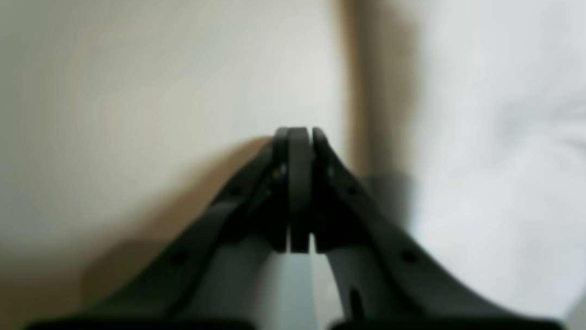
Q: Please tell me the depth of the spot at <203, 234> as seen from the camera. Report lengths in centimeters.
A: 7.0 cm.
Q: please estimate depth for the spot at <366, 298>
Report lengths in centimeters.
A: 7.2 cm.
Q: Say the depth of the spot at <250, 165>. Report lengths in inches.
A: 3.9 in.
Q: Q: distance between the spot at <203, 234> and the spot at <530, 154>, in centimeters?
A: 14.9 cm.
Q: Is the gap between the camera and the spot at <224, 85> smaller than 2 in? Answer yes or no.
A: No.
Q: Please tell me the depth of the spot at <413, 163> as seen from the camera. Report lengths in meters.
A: 0.130 m.
